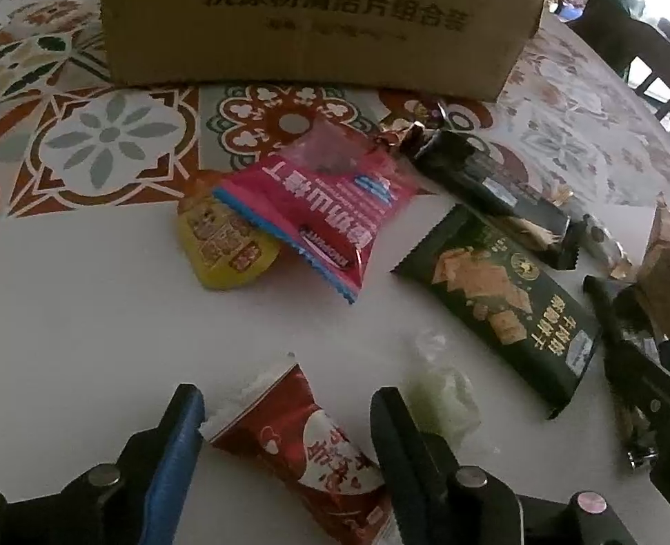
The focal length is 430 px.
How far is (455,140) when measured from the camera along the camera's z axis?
201 mm

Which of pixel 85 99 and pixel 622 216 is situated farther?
pixel 622 216

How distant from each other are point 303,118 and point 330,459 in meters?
0.161

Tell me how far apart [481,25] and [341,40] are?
0.254 feet

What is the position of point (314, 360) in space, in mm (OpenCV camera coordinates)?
(-6, 28, 135)

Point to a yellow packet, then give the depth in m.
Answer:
(223, 249), 0.137 m

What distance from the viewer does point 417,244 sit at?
17.0 centimetres

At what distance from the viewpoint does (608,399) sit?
0.149m

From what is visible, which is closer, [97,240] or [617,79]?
[97,240]

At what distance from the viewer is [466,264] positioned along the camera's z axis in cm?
15.8

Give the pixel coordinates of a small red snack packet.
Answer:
[313, 459]

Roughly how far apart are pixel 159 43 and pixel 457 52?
6.16 inches

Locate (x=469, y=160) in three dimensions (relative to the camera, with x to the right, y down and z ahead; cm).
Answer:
(6.6, -5.4, 19.4)

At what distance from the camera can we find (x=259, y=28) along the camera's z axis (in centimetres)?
17.8

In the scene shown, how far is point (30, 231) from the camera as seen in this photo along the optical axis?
0.455 feet

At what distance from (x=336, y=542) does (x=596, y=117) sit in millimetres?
365

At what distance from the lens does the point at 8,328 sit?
0.382 feet

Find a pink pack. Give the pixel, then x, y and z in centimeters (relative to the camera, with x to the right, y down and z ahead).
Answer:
(327, 207), at (-0.2, -2.2, 14.1)

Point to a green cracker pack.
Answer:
(499, 304)

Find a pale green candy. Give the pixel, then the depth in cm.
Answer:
(441, 397), 12.8 cm

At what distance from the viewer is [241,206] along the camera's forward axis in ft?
0.430

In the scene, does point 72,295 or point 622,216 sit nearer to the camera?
point 72,295
